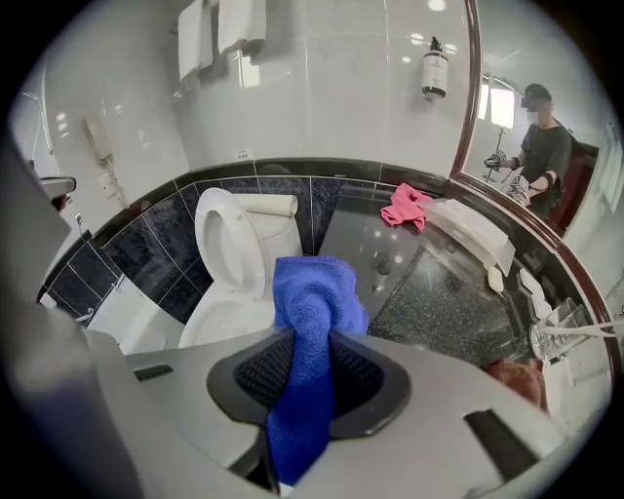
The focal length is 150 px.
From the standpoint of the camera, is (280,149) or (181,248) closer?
(280,149)

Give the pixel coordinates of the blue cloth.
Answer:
[311,293]

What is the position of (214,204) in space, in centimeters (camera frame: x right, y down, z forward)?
(-32.0, -16.3, 41.6)

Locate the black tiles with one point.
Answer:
(160, 249)

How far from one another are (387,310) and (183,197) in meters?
0.981

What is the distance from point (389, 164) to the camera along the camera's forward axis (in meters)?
0.392

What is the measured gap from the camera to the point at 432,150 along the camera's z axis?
31.5 cm

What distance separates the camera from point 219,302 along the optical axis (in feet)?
1.994

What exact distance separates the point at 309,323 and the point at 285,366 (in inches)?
1.43

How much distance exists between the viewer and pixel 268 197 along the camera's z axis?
55.1cm

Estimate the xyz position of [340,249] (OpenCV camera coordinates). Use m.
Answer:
(0.050, -0.009, 0.264)

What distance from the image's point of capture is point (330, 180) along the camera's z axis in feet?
1.596

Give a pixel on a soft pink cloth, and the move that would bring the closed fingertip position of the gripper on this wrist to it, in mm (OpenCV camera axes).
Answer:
[406,206], offset (241, -175, 221)

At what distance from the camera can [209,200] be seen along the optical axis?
420 millimetres

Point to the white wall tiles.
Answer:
[331,87]

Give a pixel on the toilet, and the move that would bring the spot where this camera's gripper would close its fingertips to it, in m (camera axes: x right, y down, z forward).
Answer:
(221, 243), offset (-0.361, -0.097, 0.431)

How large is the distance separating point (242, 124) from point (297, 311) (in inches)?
25.55

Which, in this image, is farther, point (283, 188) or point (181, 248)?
point (181, 248)

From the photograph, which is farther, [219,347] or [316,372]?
[316,372]

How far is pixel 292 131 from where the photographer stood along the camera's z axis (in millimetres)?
399

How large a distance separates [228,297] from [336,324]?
2.212 feet

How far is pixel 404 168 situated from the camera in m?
0.383

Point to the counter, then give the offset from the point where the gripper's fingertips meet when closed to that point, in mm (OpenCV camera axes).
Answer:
(439,293), offset (200, 8, 75)
